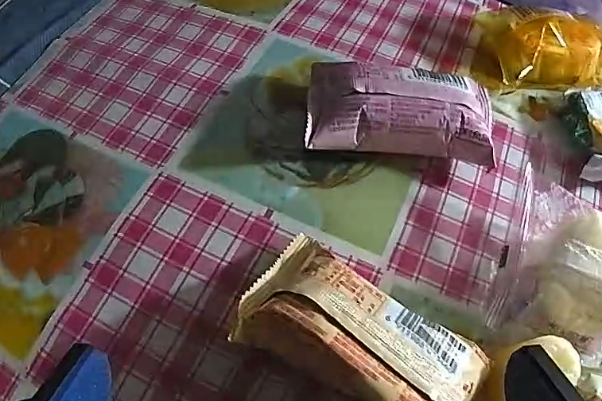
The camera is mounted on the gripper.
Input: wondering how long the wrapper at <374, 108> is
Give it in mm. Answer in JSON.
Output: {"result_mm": 97}
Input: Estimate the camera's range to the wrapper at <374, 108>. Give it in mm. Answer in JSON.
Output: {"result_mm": 233}
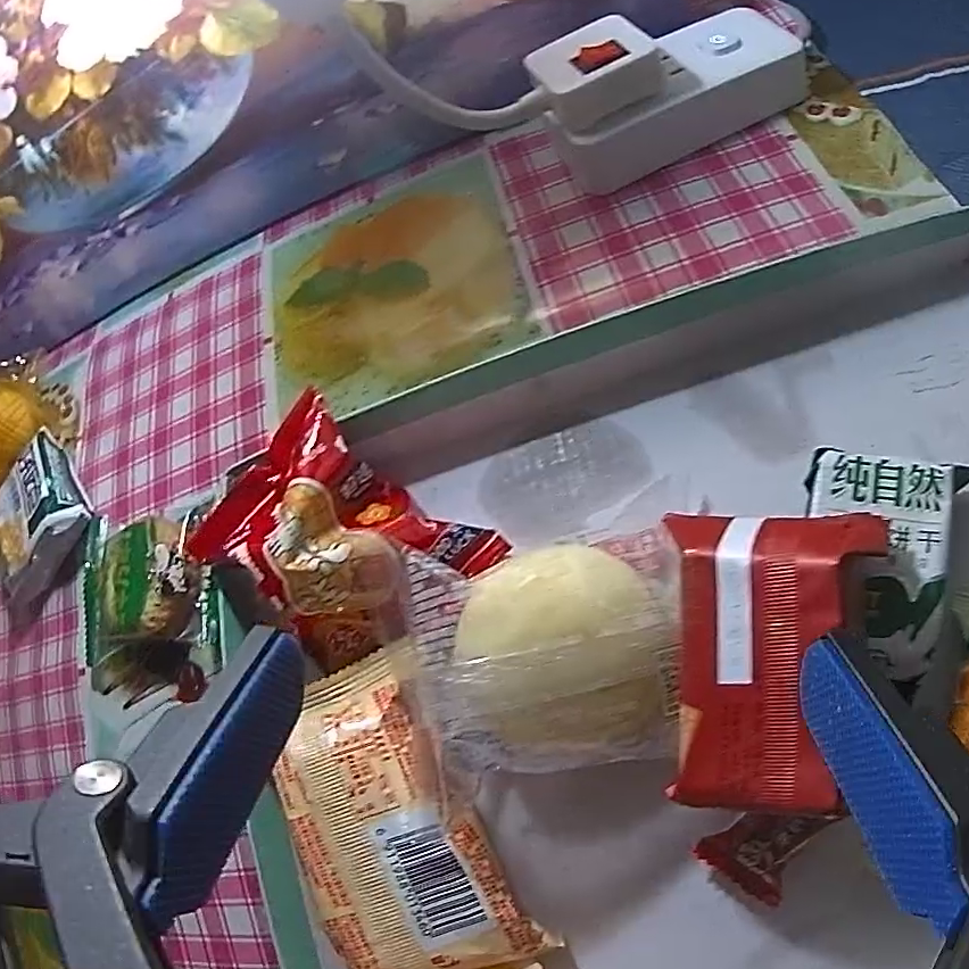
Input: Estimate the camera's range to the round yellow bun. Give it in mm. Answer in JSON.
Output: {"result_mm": 165}
